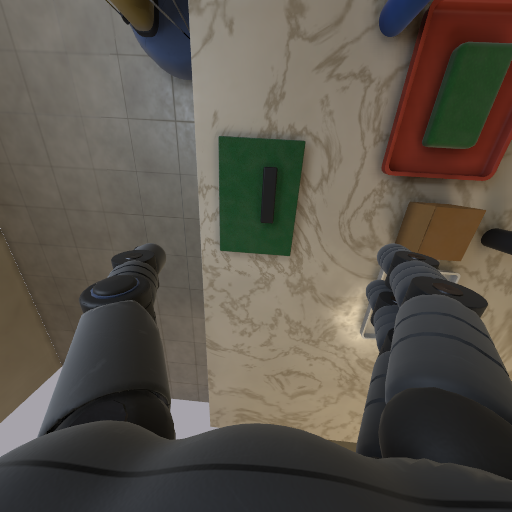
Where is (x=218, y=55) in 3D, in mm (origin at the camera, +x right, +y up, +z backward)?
(-93, 497, -486)

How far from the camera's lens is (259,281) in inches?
28.38

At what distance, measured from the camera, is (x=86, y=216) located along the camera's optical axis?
1.619 metres

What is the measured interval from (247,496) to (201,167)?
65.5cm

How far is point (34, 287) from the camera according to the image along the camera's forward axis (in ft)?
6.339

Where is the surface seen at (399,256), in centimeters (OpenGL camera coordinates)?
(8.4, 0.0, -11.4)

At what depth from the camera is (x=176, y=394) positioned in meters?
2.426

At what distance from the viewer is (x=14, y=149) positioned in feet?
4.773

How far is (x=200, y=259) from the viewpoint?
5.587 ft

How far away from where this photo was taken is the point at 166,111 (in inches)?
51.35

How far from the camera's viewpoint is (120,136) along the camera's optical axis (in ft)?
4.521

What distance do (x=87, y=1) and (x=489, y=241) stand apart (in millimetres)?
2252

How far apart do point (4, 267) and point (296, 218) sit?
104.15 inches

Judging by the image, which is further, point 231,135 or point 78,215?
point 78,215

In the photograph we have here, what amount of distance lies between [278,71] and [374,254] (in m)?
0.592

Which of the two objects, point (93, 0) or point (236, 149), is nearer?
point (236, 149)

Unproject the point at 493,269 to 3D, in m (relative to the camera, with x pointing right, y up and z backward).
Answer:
(0.786, -0.045, -0.649)

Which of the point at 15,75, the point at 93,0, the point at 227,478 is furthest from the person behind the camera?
the point at 15,75

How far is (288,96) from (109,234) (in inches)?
70.02

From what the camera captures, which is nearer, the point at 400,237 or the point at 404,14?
the point at 404,14

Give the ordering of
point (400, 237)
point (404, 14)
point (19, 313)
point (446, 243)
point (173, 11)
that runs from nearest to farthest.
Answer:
point (404, 14), point (446, 243), point (400, 237), point (173, 11), point (19, 313)

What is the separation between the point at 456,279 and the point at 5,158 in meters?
2.807

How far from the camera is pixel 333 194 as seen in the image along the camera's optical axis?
1.941 ft
